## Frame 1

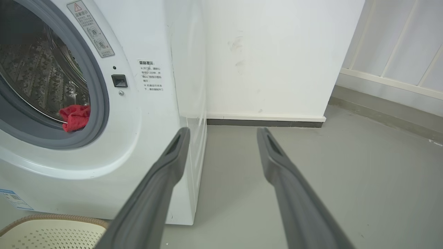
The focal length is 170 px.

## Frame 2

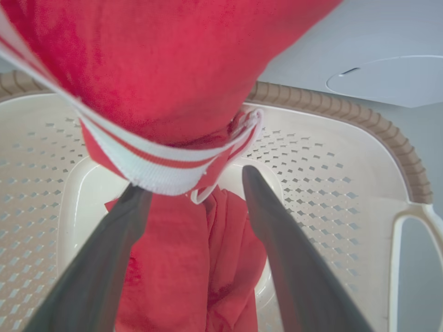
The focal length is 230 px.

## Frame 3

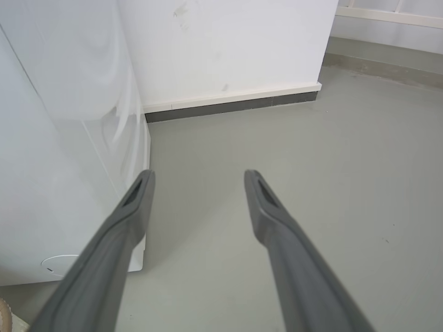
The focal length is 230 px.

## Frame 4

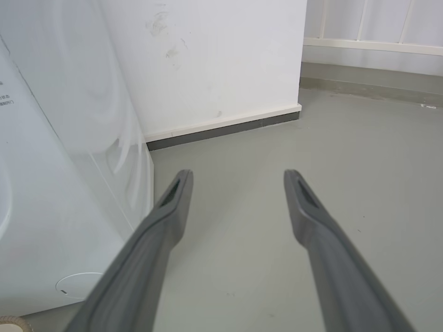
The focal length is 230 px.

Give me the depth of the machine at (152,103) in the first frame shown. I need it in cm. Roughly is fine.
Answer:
About 29 cm.
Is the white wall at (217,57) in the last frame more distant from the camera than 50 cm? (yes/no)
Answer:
Yes.
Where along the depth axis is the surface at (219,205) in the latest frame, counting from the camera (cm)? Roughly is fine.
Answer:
Around 74 cm.
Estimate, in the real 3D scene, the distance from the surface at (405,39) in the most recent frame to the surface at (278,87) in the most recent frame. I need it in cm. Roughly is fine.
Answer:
Best guess: 87 cm.
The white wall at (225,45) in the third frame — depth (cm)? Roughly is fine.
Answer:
Roughly 75 cm.
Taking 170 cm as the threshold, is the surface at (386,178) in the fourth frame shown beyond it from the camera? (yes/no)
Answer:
No.
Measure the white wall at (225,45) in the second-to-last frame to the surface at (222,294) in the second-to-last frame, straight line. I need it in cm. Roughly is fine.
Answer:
72 cm
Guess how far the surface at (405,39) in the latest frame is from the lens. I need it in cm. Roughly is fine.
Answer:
Roughly 116 cm from the viewpoint.
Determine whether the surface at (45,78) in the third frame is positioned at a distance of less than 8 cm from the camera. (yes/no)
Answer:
No.
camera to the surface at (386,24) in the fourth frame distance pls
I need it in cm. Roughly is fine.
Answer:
117 cm from the camera.
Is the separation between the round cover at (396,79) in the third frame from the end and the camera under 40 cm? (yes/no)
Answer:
Yes.
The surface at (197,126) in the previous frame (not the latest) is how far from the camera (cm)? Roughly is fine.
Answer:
87 cm.
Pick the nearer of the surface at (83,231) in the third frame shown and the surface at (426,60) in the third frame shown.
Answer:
The surface at (83,231) in the third frame shown is in front.
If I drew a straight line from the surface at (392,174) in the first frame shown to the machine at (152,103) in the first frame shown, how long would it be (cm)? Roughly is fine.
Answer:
Roughly 104 cm.
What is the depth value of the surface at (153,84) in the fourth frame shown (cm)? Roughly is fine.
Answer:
Somewhere near 86 cm.
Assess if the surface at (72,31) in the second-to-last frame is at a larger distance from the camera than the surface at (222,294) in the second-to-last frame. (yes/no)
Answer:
No.
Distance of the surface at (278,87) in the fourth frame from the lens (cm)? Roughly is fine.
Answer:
95 cm, roughly.
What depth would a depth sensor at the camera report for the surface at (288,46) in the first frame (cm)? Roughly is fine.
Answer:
About 79 cm.
